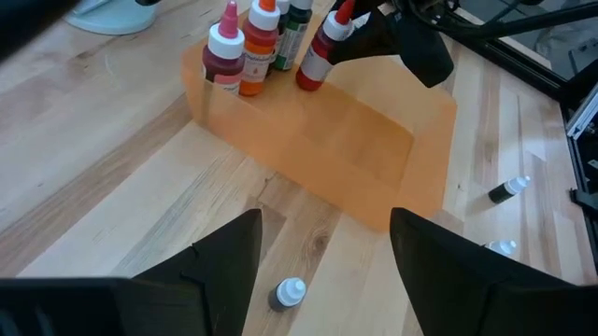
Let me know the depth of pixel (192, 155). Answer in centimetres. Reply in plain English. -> 27.7 centimeters or so.
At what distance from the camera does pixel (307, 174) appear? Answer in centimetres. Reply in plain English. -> That's 27.9 centimeters.
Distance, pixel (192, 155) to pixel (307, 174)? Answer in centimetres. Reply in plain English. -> About 10.7 centimeters.
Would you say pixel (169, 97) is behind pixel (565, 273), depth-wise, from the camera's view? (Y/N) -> N.
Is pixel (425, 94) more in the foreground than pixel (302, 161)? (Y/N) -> N.
